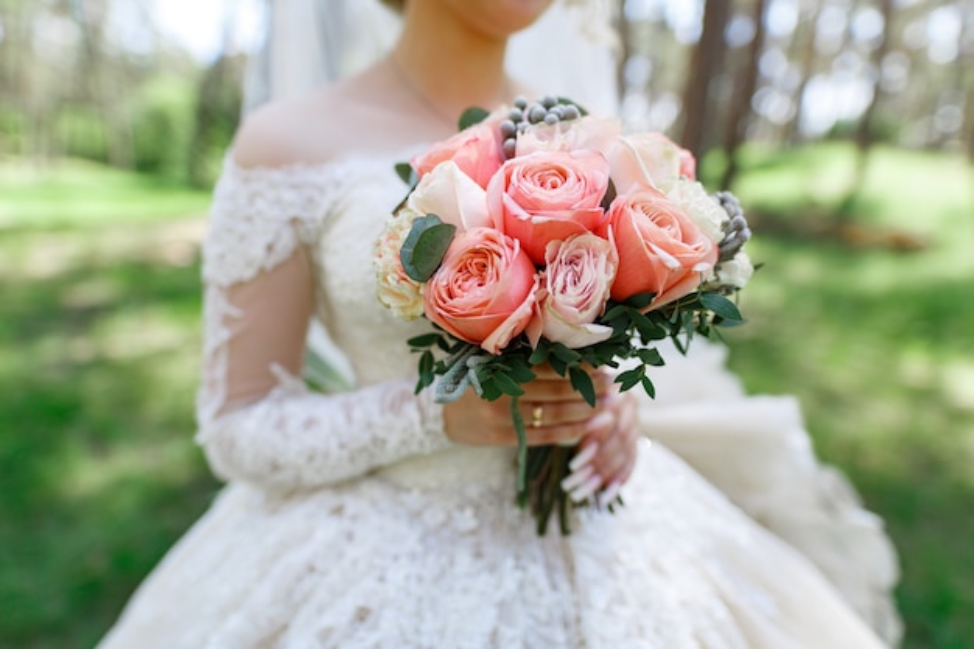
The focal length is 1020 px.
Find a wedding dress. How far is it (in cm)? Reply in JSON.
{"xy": [450, 508], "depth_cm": 91.5}
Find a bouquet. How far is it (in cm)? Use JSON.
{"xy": [556, 262], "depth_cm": 68.1}
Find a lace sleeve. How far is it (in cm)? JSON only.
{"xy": [274, 340], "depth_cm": 93.4}
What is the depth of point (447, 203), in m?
0.712
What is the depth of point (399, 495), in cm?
92.8
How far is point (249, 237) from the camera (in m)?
0.901
